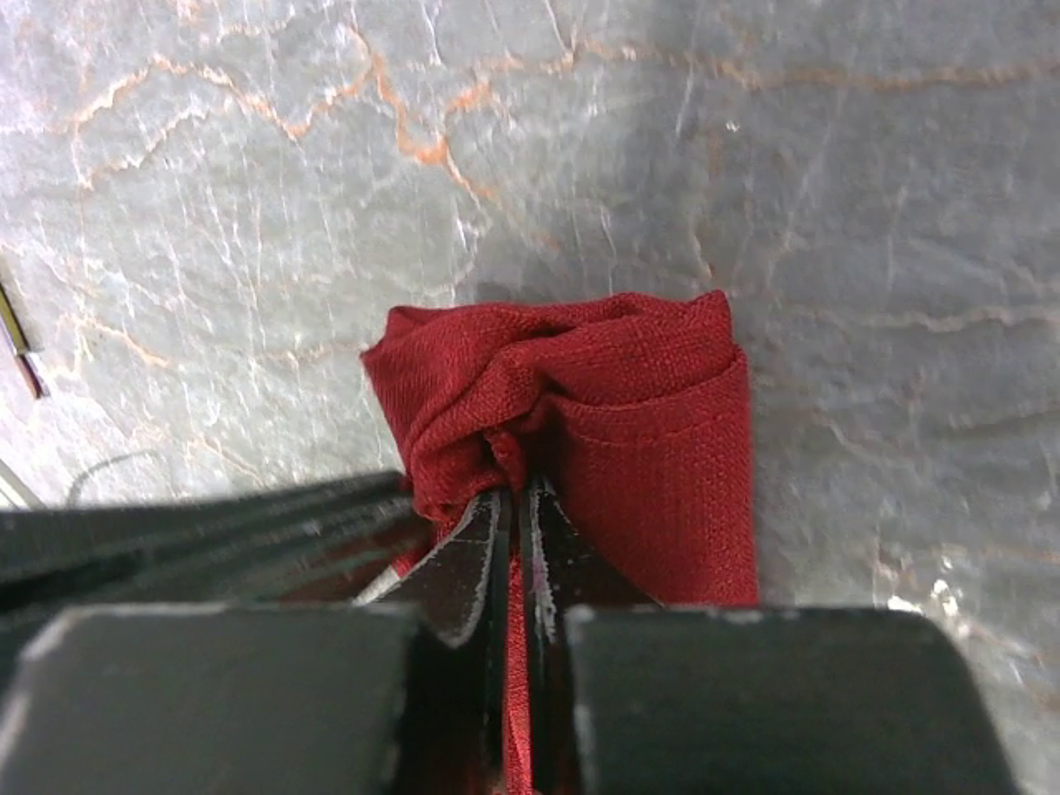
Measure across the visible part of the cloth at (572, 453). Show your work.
True size ≈ 6.8 cm
Endpoints: (403, 460), (749, 447)
Apparent size = √((749 − 403)² + (460 − 447)²) = 346 px
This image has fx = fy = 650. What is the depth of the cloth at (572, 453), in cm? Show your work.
Distance = focal length × true size ÷ apparent size = 650 × 6.8 ÷ 346 = 12.8 cm
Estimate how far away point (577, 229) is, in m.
0.134
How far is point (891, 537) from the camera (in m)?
0.117
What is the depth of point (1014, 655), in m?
0.111
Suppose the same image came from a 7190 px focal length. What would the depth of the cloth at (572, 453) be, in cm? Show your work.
Distance = focal length × true size ÷ apparent size = 7190 × 6.8 ÷ 346 = 141.3 cm
